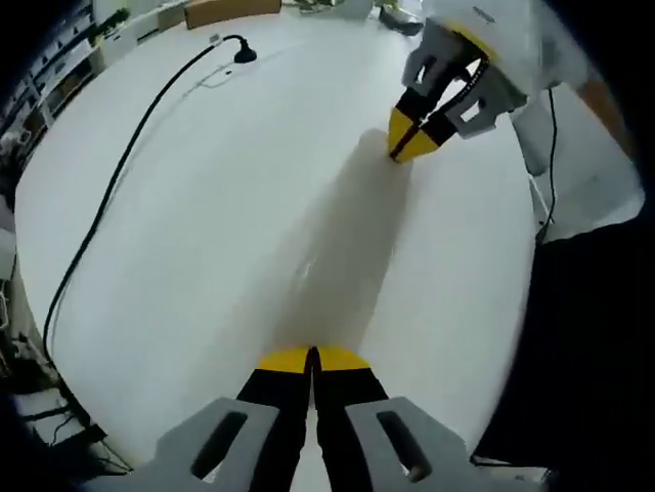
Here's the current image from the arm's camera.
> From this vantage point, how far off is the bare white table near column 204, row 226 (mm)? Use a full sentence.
The bare white table near column 204, row 226 has a depth from the camera of 160 millimeters.
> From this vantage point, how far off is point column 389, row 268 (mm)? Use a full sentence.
Point column 389, row 268 has a depth from the camera of 175 millimeters.
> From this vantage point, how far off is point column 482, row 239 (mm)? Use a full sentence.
Point column 482, row 239 has a depth from the camera of 206 millimeters.
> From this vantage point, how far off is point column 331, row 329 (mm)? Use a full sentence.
Point column 331, row 329 has a depth from the camera of 155 millimeters.
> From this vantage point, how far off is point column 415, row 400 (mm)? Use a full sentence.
Point column 415, row 400 has a depth from the camera of 147 millimeters.
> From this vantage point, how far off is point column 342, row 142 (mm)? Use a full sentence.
Point column 342, row 142 has a depth from the camera of 204 millimeters.
